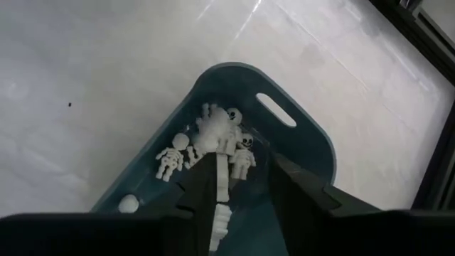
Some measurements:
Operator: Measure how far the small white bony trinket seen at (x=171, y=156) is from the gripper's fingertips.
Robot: I estimate 6.2 centimeters.
